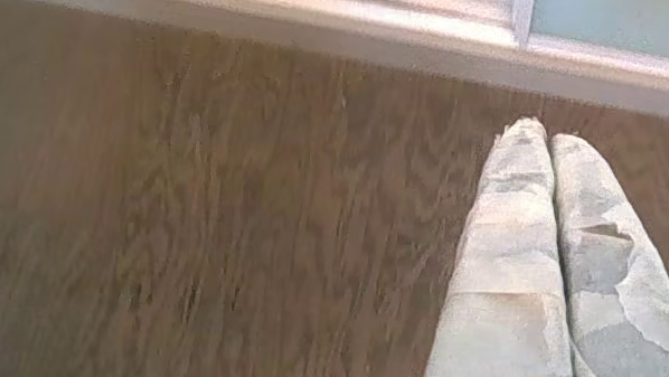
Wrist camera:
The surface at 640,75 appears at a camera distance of 64.8 centimeters.
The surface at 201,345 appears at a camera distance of 70.5 centimeters.
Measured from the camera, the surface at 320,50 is 77.5 centimeters away.
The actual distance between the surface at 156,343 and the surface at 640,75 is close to 52.4 centimeters.
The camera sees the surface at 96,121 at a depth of 79.0 centimeters.
